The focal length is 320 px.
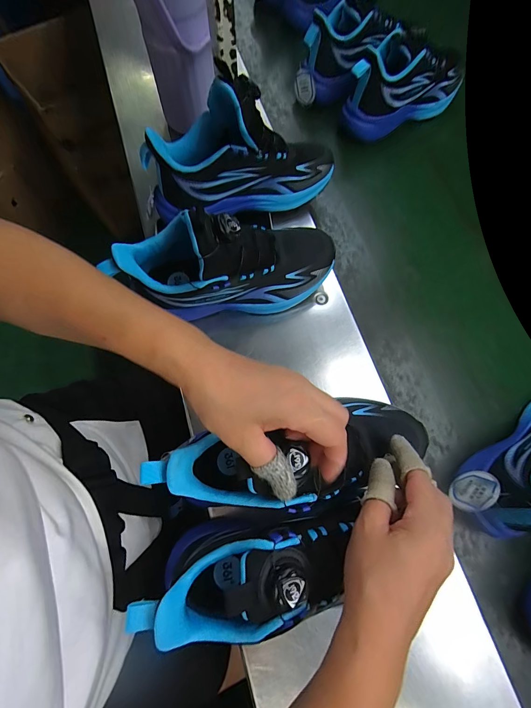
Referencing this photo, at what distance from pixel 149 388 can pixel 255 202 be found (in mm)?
285

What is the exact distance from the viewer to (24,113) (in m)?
0.989

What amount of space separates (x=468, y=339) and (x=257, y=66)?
2.029 ft

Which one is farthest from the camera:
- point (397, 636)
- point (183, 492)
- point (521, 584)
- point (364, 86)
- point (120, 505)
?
point (364, 86)

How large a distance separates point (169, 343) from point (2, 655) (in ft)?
0.542

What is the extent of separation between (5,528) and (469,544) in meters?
0.423

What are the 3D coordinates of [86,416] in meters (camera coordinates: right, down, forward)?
(-0.206, 0.072, 0.367)

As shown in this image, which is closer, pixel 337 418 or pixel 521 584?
pixel 337 418

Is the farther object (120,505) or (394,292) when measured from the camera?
(394,292)

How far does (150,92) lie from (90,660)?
2.486 ft

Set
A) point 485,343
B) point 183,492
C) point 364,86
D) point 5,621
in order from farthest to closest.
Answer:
point 364,86 > point 485,343 > point 183,492 > point 5,621

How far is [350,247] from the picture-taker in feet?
1.564

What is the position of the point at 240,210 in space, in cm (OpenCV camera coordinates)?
(-3.4, -19.8, 44.1)

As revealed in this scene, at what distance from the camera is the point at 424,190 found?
1.686 feet

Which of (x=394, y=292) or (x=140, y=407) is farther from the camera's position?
(x=394, y=292)

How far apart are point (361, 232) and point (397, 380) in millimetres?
232

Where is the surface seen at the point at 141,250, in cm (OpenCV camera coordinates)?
(-13.0, -10.9, 33.4)

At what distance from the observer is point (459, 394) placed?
1.338 ft

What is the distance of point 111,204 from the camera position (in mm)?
1122

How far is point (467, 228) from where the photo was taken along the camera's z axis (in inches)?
18.61

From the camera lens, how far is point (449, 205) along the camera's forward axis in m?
0.495

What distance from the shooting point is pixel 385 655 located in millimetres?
188

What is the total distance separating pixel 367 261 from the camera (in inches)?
18.49
